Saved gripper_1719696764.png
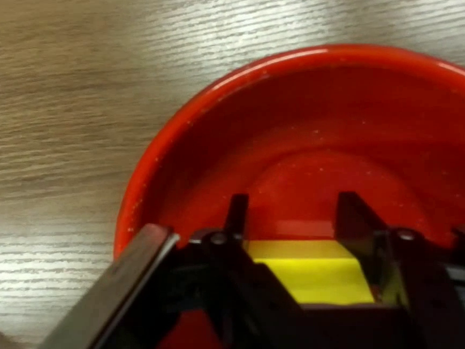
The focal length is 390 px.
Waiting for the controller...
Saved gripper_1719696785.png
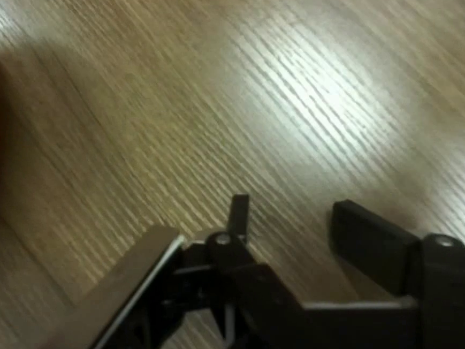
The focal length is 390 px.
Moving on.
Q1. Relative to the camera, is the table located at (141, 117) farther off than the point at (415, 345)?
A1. yes

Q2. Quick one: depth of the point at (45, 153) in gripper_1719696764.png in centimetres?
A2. 21.7 cm

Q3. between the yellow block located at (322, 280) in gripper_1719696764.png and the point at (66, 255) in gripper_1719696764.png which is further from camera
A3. the point at (66, 255) in gripper_1719696764.png

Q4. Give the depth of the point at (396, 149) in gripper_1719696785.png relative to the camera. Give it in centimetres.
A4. 17.4 cm

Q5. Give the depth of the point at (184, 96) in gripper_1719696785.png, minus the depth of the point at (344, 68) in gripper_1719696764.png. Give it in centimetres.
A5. 5.5 cm

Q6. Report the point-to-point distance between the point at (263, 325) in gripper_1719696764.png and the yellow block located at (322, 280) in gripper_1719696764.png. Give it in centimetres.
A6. 6.5 cm

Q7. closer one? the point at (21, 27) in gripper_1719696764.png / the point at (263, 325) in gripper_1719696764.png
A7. the point at (263, 325) in gripper_1719696764.png

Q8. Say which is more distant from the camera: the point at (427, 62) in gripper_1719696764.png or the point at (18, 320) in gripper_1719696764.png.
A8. the point at (18, 320) in gripper_1719696764.png

